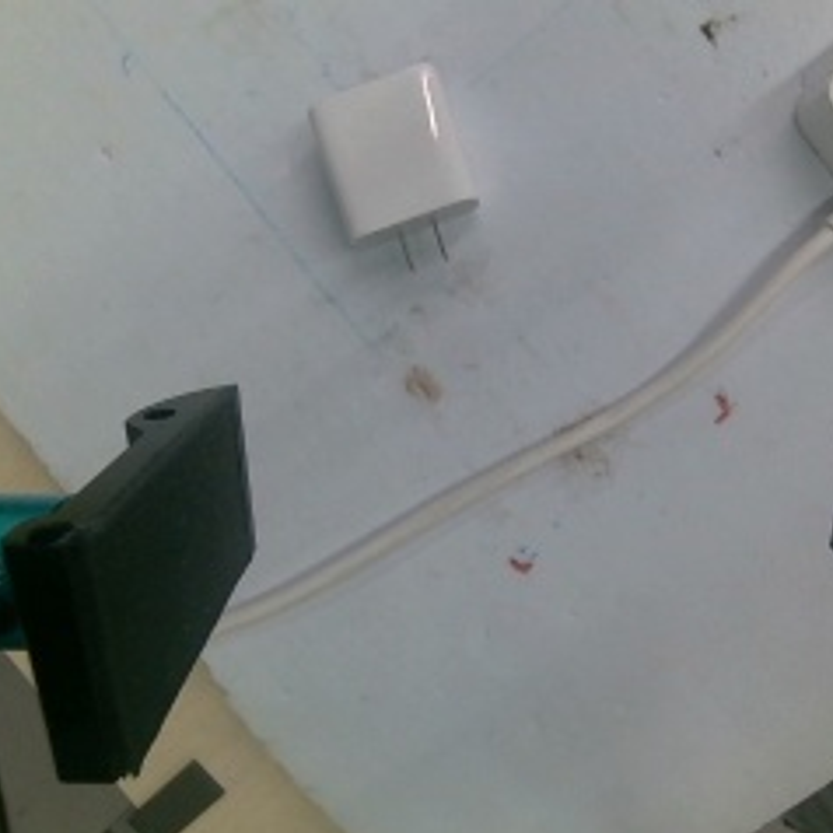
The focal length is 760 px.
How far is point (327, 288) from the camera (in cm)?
29.3
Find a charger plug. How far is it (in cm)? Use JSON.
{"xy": [393, 148], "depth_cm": 26.4}
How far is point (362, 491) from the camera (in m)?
0.301
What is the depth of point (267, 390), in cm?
29.9
